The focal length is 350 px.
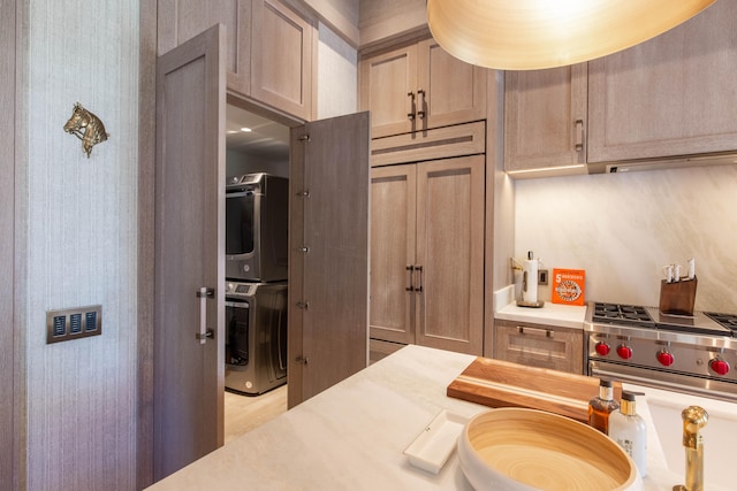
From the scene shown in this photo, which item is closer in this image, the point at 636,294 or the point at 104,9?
the point at 104,9

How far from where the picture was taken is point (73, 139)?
4.04 feet

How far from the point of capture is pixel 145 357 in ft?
4.64

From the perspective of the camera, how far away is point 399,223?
2.26 metres

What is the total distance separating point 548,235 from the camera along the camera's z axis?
7.75 feet

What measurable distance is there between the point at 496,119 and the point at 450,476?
1863 mm

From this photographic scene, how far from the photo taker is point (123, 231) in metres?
1.36

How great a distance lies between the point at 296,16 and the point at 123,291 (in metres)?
1.66

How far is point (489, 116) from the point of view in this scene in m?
1.99

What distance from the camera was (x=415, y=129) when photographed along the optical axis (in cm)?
222

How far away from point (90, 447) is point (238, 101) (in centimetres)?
154

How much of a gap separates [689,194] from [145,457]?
2.99 m

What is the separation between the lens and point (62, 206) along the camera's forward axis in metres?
1.20

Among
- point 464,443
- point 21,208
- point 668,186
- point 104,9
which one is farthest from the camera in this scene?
point 668,186

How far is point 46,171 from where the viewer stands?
1.17 m

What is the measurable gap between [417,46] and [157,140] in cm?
164

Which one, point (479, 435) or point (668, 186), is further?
point (668, 186)

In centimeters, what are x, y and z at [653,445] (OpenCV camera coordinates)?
(58, 41, 72)

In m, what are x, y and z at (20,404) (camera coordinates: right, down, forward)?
(-1.09, 0.50, 1.10)

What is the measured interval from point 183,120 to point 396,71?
1476 millimetres

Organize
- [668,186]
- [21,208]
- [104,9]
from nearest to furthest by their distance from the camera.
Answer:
[21,208]
[104,9]
[668,186]

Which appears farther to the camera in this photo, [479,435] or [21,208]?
[21,208]

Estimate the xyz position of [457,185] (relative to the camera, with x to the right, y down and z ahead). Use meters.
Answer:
(0.52, -0.35, 2.07)
